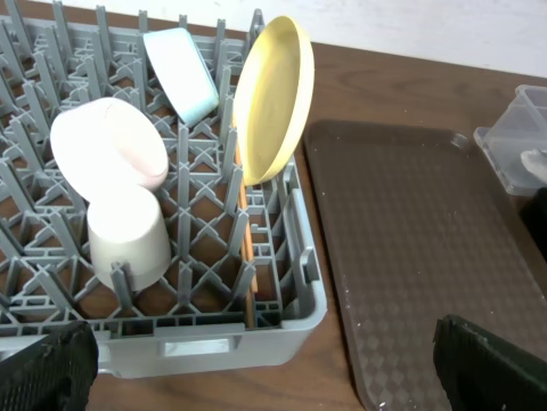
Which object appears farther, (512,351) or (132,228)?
(132,228)

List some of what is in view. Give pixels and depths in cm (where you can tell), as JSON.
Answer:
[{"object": "chopsticks", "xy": [250, 257]}, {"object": "rack", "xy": [237, 343], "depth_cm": 29.2}]

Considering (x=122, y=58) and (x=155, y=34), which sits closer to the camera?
(x=155, y=34)

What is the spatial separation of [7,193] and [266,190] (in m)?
0.29

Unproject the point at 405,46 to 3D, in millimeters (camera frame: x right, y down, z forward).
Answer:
(260, -316, 740)

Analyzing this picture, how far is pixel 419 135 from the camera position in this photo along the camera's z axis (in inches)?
23.70

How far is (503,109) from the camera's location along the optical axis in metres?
0.71

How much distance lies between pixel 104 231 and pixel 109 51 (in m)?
0.36

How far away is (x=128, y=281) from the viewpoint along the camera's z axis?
0.32 meters

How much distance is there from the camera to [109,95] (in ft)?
1.65

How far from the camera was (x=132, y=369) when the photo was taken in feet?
1.00

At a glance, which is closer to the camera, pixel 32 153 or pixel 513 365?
pixel 513 365

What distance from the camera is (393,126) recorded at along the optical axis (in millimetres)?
595

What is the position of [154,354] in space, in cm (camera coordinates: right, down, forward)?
(-9.3, 11.6, 28.4)

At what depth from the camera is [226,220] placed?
1.431ft

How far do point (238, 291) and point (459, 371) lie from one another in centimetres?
27.7

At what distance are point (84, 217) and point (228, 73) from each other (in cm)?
24.1

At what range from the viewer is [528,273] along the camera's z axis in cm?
49.2
